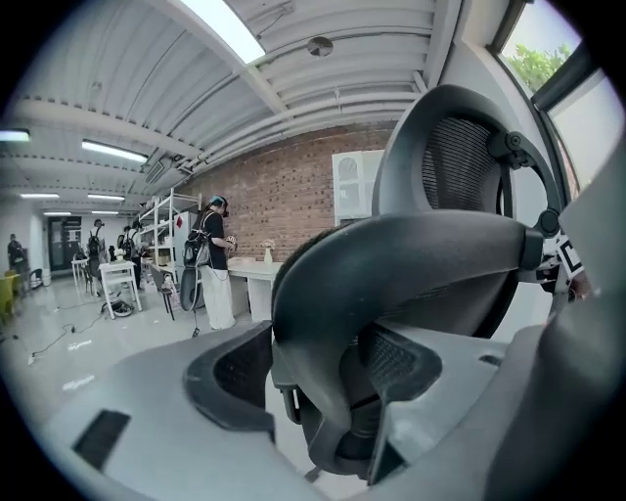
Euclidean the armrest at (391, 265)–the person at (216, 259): 1.8 m.
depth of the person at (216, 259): 1.5 m.
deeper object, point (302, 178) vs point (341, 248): Point (302, 178).
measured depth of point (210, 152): 1.9 m.
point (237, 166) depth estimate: 2.2 m.
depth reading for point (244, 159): 2.1 m.
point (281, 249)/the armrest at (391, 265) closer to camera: The armrest at (391, 265).
